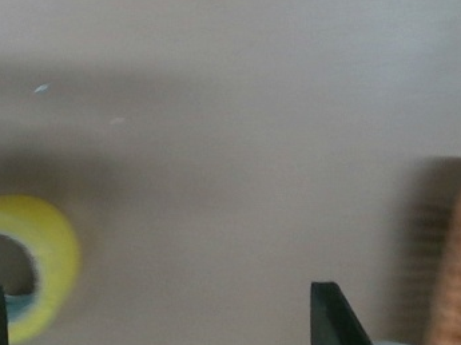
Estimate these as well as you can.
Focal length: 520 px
To get my fingers lined up with the tape @ (3,265), which way and how far do I move sideways (m)?
left 0.147 m
What's the range from the camera to the tape @ (3,265) (m)?
0.435 m
